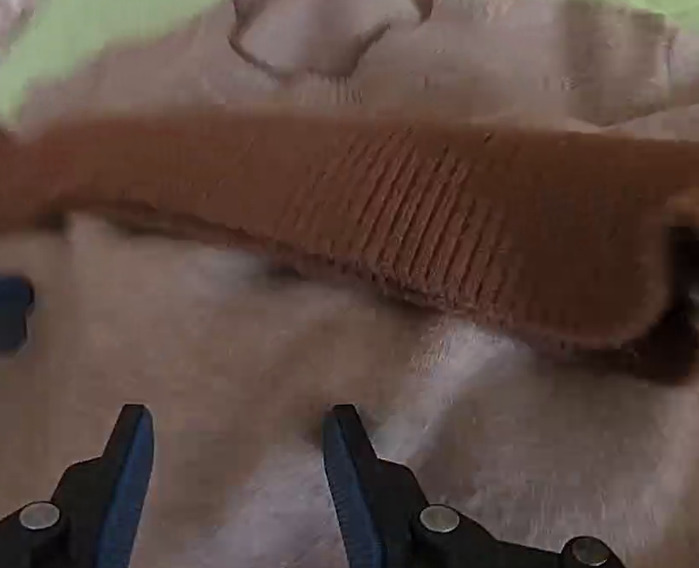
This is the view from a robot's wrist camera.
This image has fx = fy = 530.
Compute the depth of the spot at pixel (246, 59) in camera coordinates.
Maybe 24.6 cm.
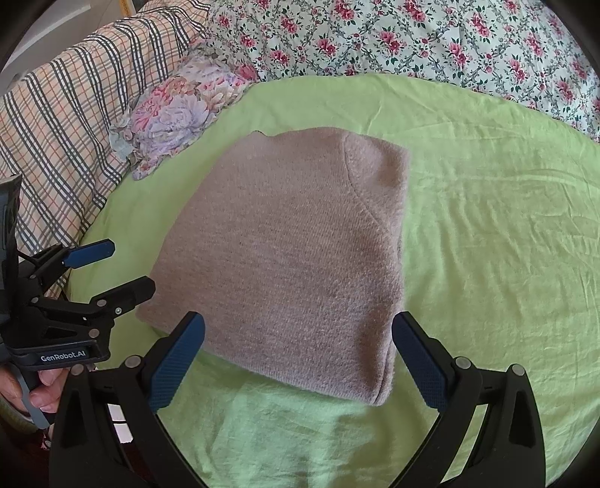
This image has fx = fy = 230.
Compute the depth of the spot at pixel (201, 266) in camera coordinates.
Maybe 18.0 cm.
